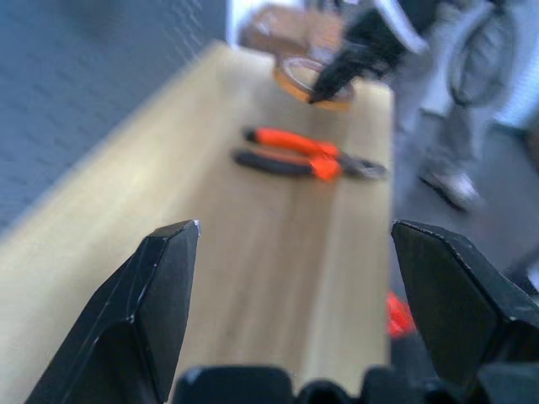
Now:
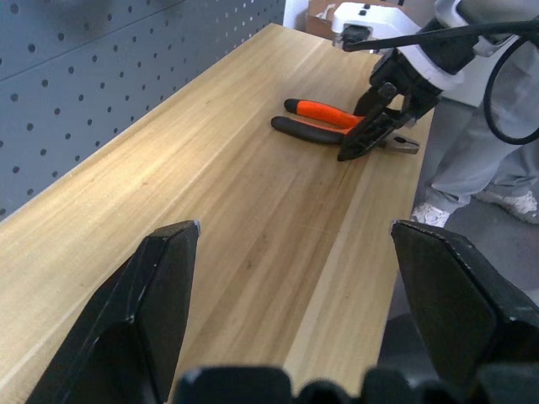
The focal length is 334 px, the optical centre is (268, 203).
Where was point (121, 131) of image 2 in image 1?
[58, 183]
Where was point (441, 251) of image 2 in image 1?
on the gripper
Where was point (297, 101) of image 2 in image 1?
[255, 129]
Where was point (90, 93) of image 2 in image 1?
[14, 147]
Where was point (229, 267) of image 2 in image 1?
[212, 339]
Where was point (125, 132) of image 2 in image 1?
[64, 184]
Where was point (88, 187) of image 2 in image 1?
[24, 262]
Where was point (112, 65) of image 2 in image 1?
[39, 110]
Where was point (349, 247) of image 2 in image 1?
[336, 291]
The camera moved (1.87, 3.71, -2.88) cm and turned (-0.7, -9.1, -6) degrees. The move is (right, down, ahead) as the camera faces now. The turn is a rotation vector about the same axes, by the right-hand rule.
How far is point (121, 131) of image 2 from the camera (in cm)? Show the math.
Match in image 1: (58, 183)
Lens distortion: small
With the camera's turn undone = (58, 183) rotated by (0.7, 9.1, 6) degrees = (129, 163)
Parallax in y = 163 - 131 = 32 px
Pixels from centre = 163 - 203 = -40 px
Depth = (focal length × move down - pixels from centre × move ahead) / parallax = (334 × 3.71 - (-40) × (-2.88)) / 32 = (1239.14 - 115.2) / 32 = 1123.94 / 32 = 35.1 cm
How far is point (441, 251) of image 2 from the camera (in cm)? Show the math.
Match in image 1: it moves with the camera, so can't triangulate
Depth by eye ≈ 7.8 cm
